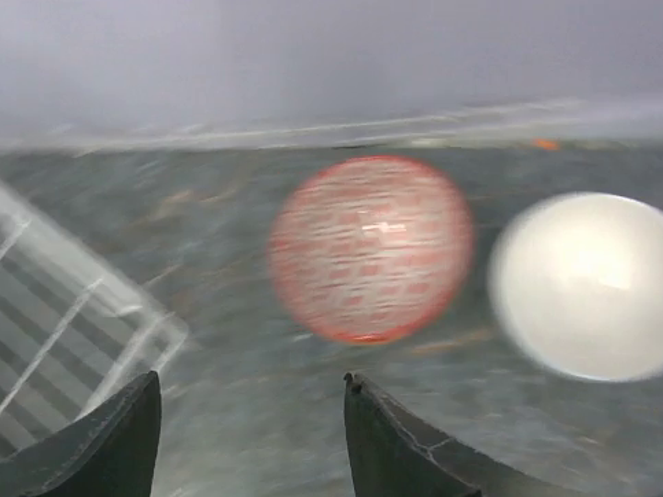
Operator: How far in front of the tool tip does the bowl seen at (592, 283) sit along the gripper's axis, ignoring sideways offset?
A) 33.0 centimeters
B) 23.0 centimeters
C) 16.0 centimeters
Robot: C
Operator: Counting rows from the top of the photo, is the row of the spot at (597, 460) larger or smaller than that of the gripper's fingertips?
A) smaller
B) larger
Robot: B
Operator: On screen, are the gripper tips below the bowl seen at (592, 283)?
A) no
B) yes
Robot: B
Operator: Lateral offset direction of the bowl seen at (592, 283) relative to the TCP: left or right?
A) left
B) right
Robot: B
